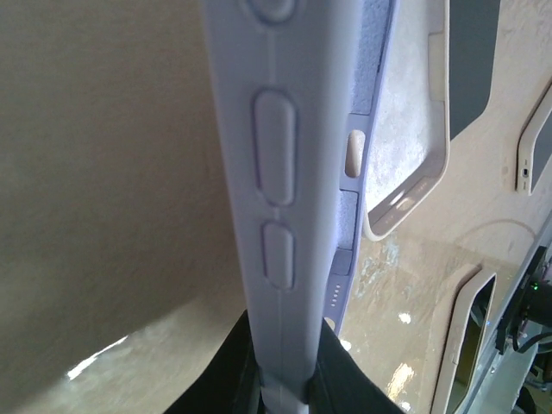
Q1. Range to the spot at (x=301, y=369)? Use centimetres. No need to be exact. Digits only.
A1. 7

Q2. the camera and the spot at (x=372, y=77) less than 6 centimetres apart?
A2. Nope.

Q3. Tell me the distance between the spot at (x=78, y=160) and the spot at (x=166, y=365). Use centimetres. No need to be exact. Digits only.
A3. 6

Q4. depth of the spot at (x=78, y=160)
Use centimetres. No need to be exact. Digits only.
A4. 7

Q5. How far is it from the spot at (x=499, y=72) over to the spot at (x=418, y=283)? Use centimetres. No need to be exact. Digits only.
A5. 16

